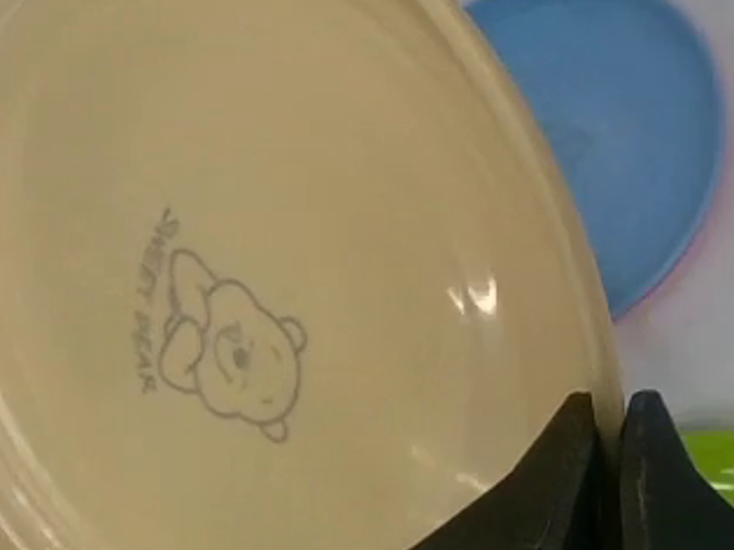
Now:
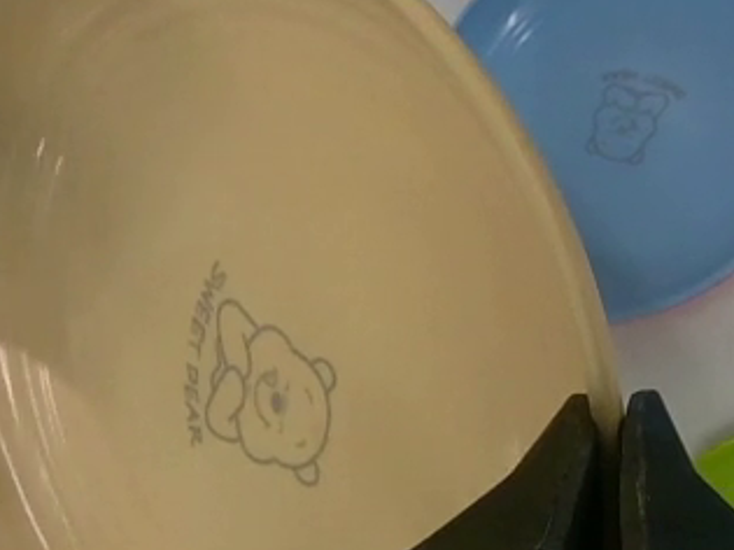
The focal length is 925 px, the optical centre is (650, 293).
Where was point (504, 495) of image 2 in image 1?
on the gripper
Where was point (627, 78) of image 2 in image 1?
[550, 130]
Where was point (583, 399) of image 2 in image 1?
on the gripper
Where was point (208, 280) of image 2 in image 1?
moved
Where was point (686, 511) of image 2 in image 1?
on the gripper
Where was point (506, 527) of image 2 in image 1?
on the gripper
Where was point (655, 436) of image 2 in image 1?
on the gripper
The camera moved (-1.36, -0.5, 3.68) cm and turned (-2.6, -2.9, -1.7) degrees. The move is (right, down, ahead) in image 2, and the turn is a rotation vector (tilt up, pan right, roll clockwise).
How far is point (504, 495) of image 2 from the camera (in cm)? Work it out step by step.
In image 1: it moves with the camera, so can't triangulate
Depth ≈ 10.0 cm
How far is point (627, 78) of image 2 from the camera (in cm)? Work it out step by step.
In image 1: (550, 130)
Lens distortion: small
Corrected for the turn = (550, 130) rotated by (2.6, 2.9, 1.7) degrees = (602, 85)
Disparity in x = 602 − 627 = -25 px
Pixels from centre = 602 − 650 = -48 px
Depth = (focal length × move right − pixels from centre × move ahead) ÷ disparity = (925 × (-1.36) − (-48) × 3.68) ÷ (-25) = (-1258 − (-176.64)) ÷ (-25) = -1081.36 ÷ (-25) = 43.3 cm
